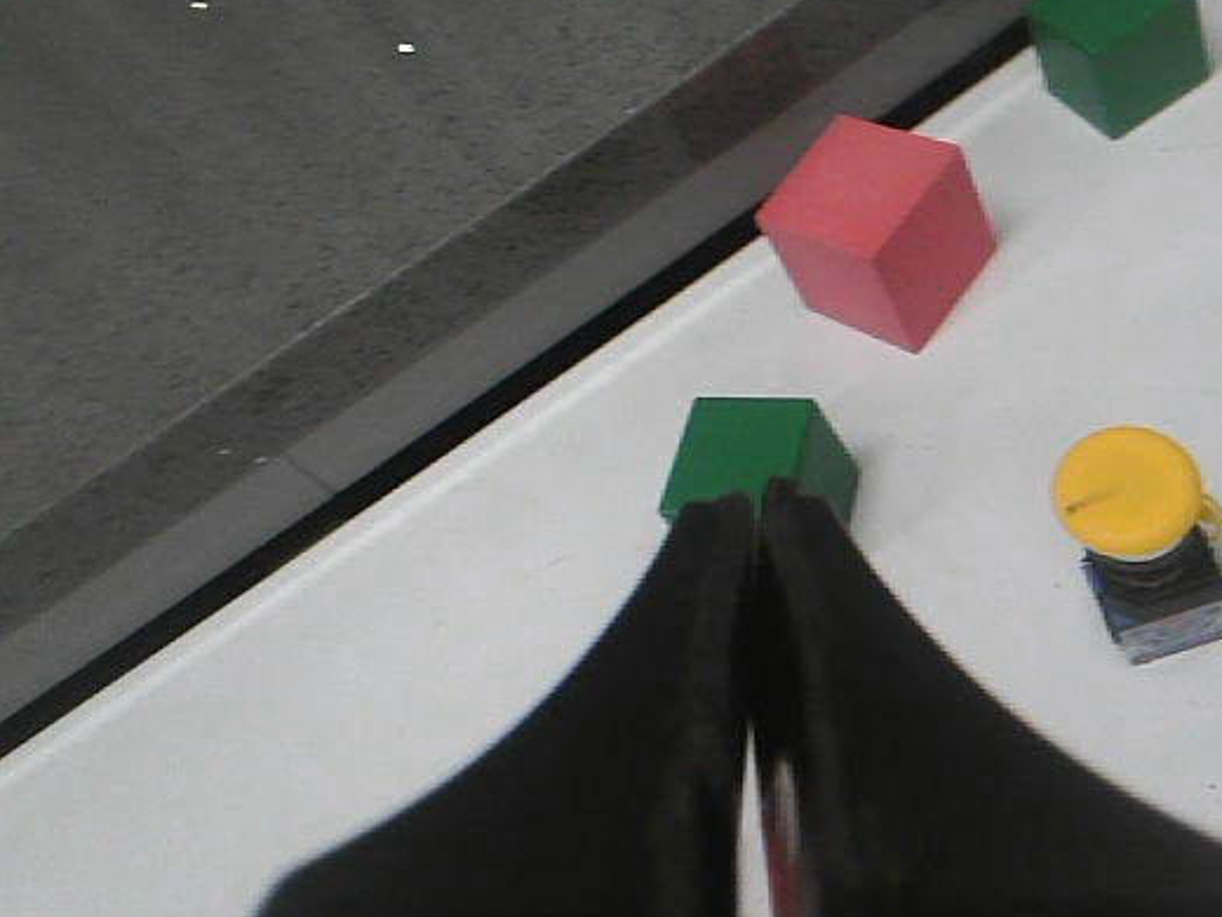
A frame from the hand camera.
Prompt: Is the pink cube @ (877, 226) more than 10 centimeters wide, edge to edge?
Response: no

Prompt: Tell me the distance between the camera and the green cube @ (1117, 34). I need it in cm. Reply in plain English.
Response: The z-distance from the camera to the green cube @ (1117, 34) is 44.8 centimeters.

